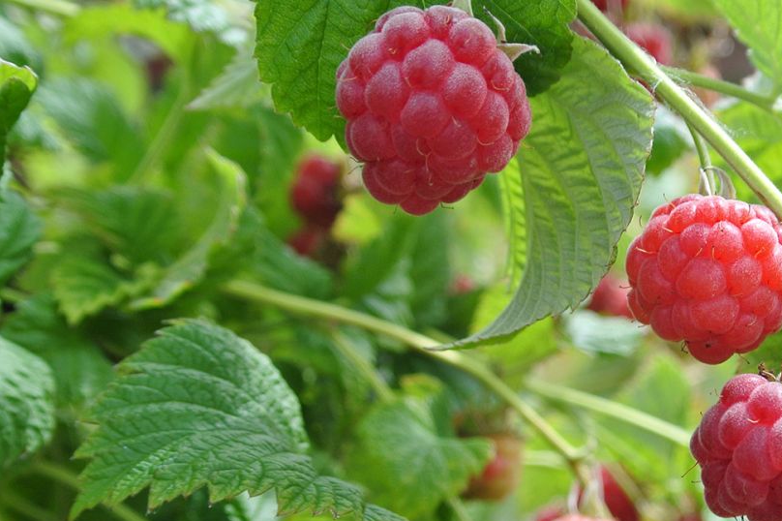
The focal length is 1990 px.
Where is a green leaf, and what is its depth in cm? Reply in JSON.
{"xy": [210, 430], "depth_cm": 22.6}
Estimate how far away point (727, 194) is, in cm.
21.1
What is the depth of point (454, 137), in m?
0.193
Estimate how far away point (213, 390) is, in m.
0.233
